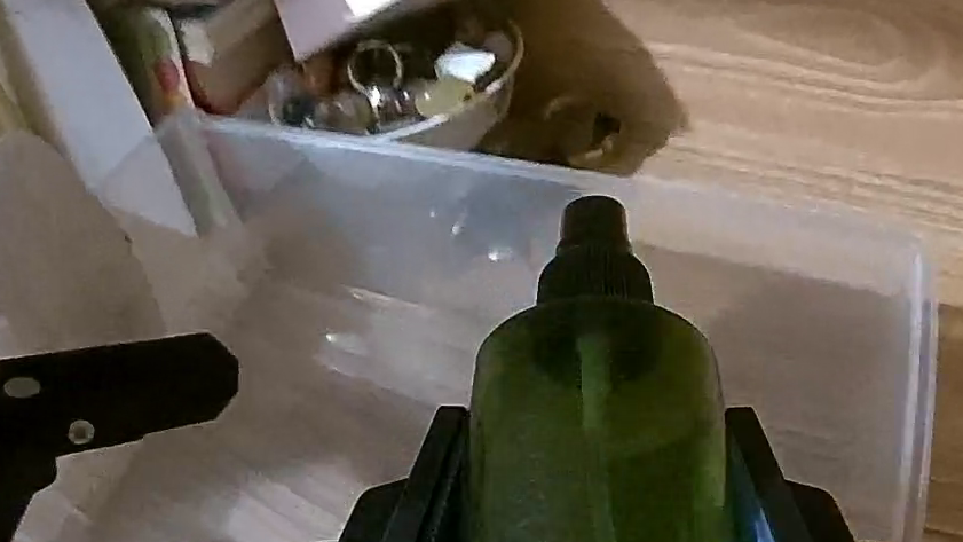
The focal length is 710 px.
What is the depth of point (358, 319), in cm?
25.3
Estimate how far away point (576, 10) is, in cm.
29.1
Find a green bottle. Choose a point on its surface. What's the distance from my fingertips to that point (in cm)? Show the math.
Where the fingertips would meet: pixel (594, 454), depth ≈ 12.9 cm
Green bottle: pixel (598, 525), depth ≈ 8.0 cm
Forward = object depth - fingertip depth = 8.0 - 12.9 = -4.9 cm
Right of the fingertips ≈ 0.0 cm
Down from the fingertips ≈ -0.5 cm
Total distance = √(forward² + right² + down²) = √((-4.9)² + 0.0² + (-0.5)²) = 4.9 cm
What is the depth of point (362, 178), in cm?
21.2
